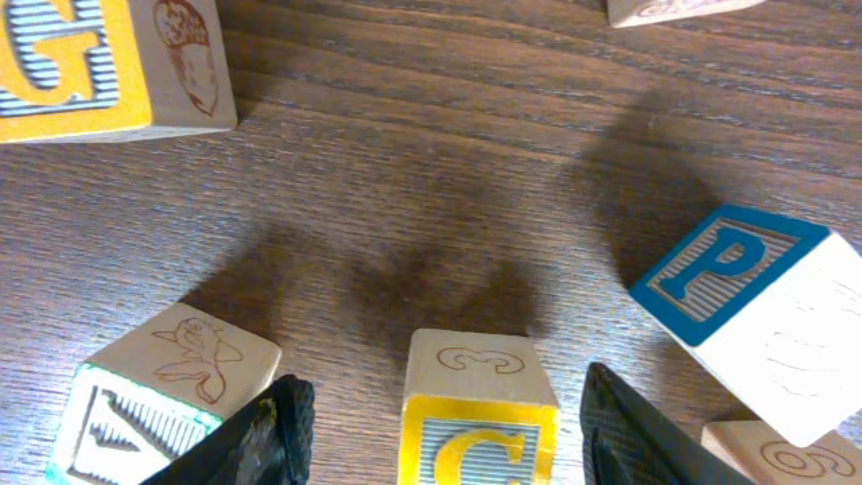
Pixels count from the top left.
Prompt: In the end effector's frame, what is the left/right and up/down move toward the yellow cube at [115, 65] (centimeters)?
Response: left: 4.9 centimeters / up: 6.7 centimeters

